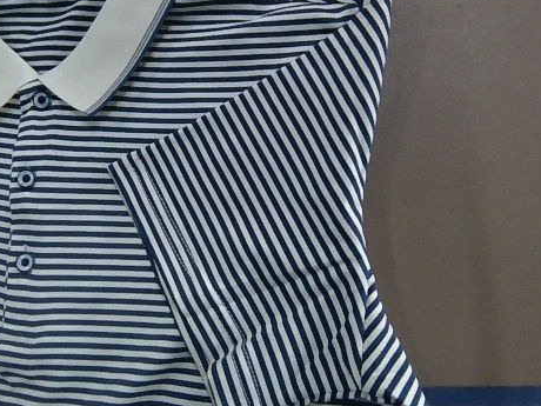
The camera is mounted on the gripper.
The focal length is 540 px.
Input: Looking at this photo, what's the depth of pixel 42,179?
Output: 314 mm.
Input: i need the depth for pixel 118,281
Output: 306 mm.
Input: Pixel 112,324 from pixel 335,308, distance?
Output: 124 mm.
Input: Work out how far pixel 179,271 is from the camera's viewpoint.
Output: 297 mm.
